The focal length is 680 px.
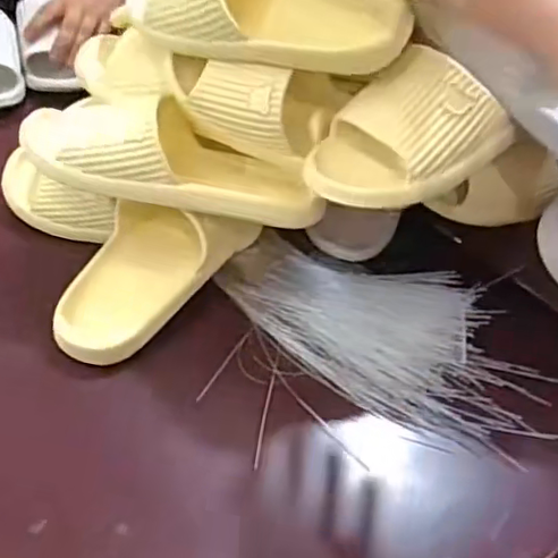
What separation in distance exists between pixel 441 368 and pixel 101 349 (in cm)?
29.8

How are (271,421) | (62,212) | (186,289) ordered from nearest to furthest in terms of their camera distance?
(271,421) < (186,289) < (62,212)

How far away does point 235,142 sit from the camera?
59.4cm

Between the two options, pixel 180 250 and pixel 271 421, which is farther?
pixel 180 250

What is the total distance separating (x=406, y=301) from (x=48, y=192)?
0.369 metres

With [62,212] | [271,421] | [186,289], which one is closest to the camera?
[271,421]

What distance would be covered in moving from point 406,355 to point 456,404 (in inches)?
2.38

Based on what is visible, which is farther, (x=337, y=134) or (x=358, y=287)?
(x=358, y=287)

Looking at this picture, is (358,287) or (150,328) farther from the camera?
(358,287)

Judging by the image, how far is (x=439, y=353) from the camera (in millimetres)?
618

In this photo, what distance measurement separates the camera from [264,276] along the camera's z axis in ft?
2.181

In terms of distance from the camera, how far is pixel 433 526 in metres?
0.503

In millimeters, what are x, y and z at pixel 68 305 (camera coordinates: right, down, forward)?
(-184, 24, 589)

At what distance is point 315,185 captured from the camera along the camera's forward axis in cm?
57.1

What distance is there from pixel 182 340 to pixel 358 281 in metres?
0.183

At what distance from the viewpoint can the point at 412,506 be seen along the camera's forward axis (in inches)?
20.09

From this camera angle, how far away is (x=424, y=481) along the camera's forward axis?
0.523 meters

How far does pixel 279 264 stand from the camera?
2.227ft

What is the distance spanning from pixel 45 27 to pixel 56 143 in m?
0.398

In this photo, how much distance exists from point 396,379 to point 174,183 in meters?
0.255

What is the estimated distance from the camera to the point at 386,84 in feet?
1.839

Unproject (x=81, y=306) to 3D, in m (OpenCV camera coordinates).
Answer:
(-0.173, 0.025, 0.589)

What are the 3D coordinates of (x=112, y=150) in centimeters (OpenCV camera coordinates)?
(-13.8, -10.5, 56.6)
